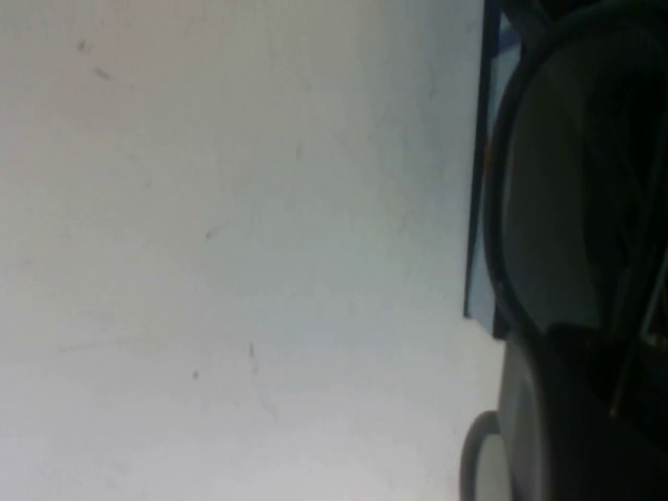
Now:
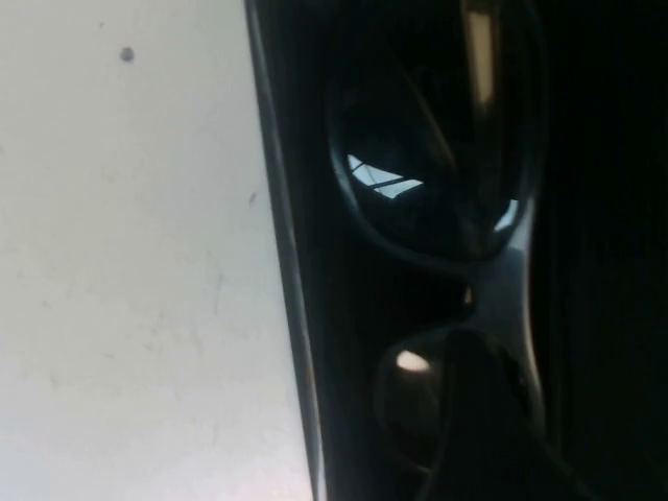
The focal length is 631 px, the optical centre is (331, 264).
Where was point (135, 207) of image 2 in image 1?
[382, 19]
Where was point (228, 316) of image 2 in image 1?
[428, 118]
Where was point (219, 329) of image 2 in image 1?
[420, 127]
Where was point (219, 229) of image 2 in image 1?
[437, 46]
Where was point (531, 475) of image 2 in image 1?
on the gripper
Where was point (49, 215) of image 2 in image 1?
[323, 16]
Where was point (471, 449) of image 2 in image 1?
on the gripper
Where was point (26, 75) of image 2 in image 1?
out of view
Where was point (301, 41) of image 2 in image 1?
out of view
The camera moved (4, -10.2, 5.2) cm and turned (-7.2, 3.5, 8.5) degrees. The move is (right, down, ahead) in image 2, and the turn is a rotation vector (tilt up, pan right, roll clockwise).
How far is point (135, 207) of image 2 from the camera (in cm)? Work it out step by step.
Match in image 1: (382, 19)
Lens distortion: small
Corrected for the turn = (382, 19) rotated by (7.2, -3.5, -8.5) degrees = (300, -79)
Parallax in y = -79 − 207 = -286 px
Pixels from centre = -79 − 264 = -343 px
Depth = (focal length × move down − pixels from centre × move ahead) / parallax = (631 × (-10.2) − (-343) × 5.2) / (-286) = (-6436.2 − (-1783.6)) / (-286) = -4652.6 / (-286) = 16.3 cm
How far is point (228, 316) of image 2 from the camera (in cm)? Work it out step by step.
Match in image 1: (428, 118)
Lens distortion: small
Corrected for the turn = (428, 118) rotated by (7.2, -3.5, -8.5) degrees = (363, 23)
Parallax in y = 23 − 316 = -293 px
Pixels from centre = 23 − 264 = -241 px
Depth = (focal length × move down − pixels from centre × move ahead) / parallax = (631 × (-10.2) − (-241) × 5.2) / (-293) = (-6436.2 − (-1253.2)) / (-293) = -5183 / (-293) = 17.7 cm
